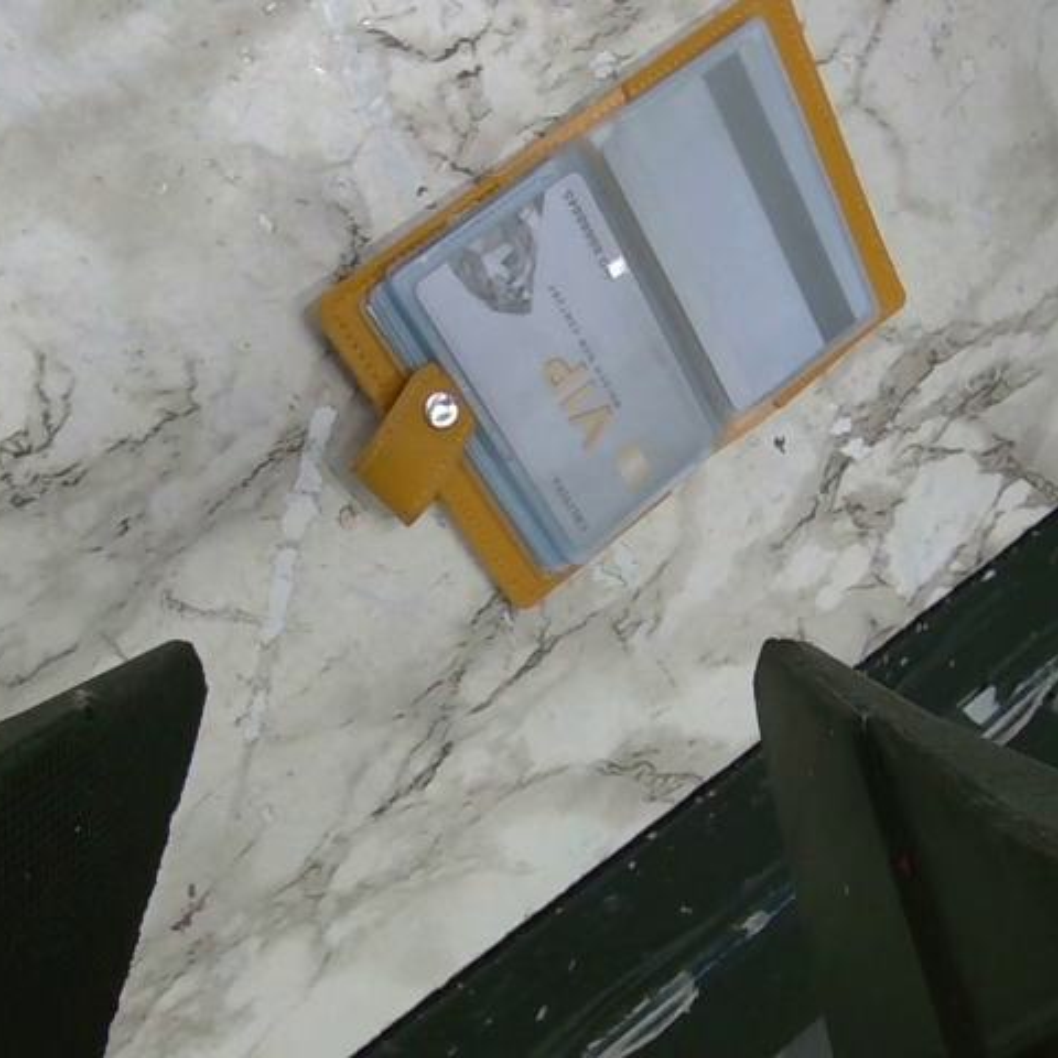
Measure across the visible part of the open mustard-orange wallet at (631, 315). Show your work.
True span: about 9.8 cm
Endpoints: (513, 157), (726, 441)
Span in pixels = sqrt((726 - 513)^2 + (441 - 157)^2) = 355 px
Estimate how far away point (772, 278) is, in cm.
27.3
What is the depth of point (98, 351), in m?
0.217
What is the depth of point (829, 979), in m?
0.118
